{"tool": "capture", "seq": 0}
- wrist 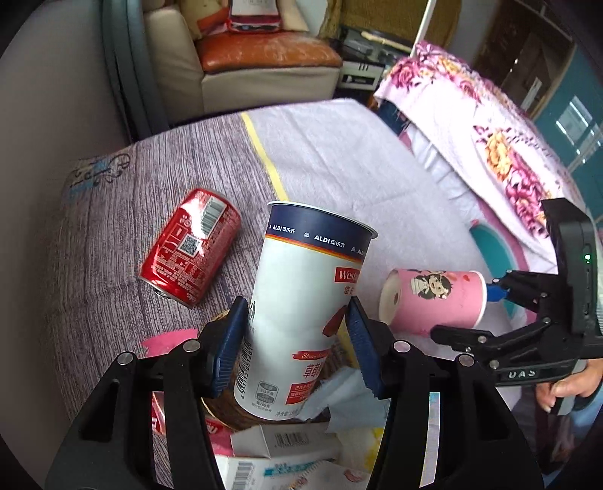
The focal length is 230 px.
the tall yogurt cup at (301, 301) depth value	9.5 centimetres
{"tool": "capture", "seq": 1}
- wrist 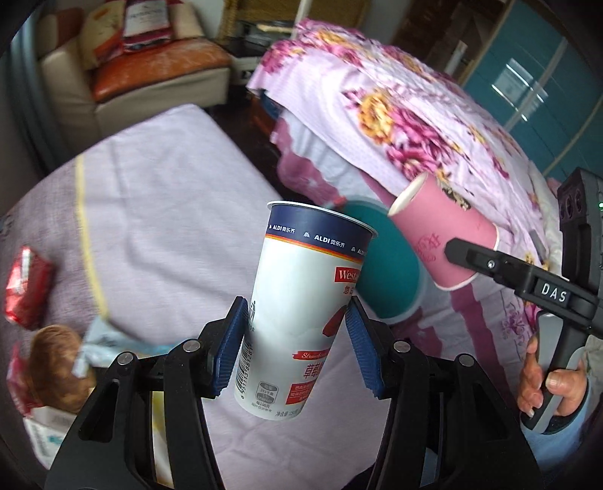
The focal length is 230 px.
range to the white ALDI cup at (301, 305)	9.4 centimetres
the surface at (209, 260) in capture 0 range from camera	17.5 centimetres
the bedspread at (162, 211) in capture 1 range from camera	25.1 centimetres
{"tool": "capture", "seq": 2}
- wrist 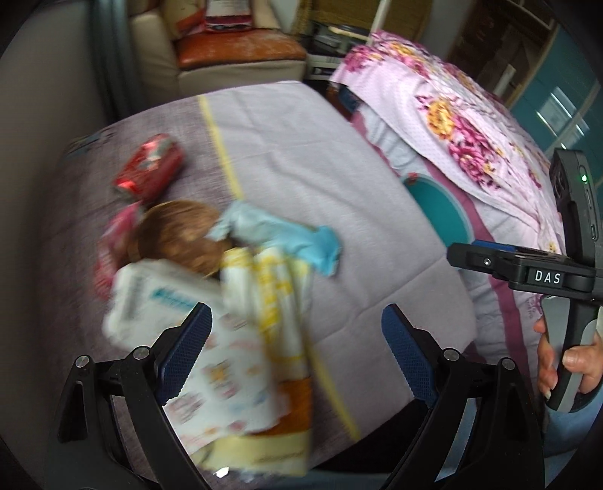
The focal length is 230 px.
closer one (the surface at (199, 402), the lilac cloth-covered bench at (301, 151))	the surface at (199, 402)
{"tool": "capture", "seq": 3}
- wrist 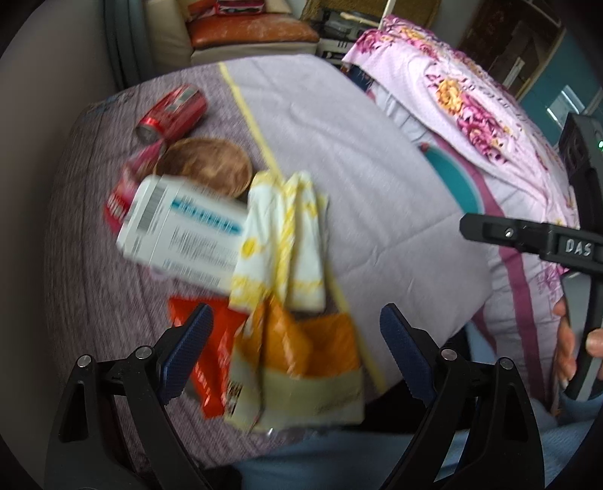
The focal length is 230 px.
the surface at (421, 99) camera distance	49.5 centimetres
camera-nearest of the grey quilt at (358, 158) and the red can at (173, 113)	the red can
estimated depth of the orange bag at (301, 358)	12.3 centimetres
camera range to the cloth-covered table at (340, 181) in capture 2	32.2 centimetres
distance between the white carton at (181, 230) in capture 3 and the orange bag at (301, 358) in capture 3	11.5 centimetres
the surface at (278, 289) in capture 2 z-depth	20.1 centimetres
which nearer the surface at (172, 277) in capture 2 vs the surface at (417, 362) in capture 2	the surface at (417, 362) in capture 2
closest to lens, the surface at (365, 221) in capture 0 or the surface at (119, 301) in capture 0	the surface at (119, 301) in capture 0
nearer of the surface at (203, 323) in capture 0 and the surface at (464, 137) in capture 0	the surface at (203, 323) in capture 0
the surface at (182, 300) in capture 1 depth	21.2 centimetres
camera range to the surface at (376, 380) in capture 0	6.6 centimetres
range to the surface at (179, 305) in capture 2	15.5 centimetres
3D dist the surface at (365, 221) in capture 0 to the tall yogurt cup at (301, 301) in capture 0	18.8 centimetres
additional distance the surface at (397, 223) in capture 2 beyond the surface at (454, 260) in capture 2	15.8 centimetres
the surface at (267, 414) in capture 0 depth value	9.7 centimetres
